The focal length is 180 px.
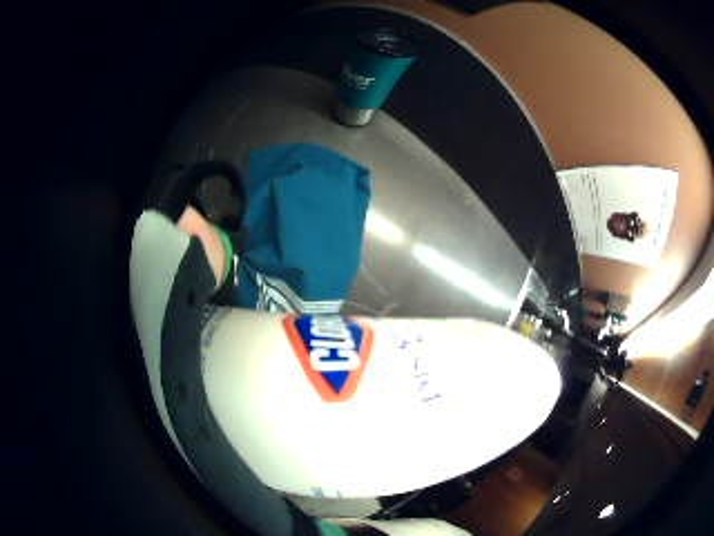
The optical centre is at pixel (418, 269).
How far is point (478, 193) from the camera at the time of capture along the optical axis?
16.25 inches

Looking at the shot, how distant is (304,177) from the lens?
0.644ft

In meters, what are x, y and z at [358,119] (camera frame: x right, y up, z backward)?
(-0.112, 0.280, -0.251)

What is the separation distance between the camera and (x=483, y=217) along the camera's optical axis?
16.87 inches

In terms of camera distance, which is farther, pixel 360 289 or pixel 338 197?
pixel 360 289

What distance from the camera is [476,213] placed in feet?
1.368

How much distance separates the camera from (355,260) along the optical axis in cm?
26.9

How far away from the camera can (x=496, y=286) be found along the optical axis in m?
0.493

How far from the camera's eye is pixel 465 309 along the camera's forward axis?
43.8 centimetres

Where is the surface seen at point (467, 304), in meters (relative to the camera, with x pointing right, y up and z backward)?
(0.121, -0.086, -0.440)

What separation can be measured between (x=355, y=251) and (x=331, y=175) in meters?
0.122

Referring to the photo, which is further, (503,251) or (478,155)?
(503,251)

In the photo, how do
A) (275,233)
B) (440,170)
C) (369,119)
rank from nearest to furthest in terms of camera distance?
(275,233), (369,119), (440,170)

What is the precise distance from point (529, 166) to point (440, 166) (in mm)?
192

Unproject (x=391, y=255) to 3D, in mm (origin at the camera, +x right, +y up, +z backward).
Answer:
(-51, 27, -341)

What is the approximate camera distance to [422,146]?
13.58 inches

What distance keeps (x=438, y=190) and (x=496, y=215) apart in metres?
0.190

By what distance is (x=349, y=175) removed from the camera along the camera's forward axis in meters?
0.241

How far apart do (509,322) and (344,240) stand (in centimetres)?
57.5

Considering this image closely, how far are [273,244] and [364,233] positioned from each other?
16.0cm

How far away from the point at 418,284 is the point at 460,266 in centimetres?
11.4

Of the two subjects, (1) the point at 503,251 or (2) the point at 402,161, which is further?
(1) the point at 503,251

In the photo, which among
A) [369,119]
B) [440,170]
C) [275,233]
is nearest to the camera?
[275,233]
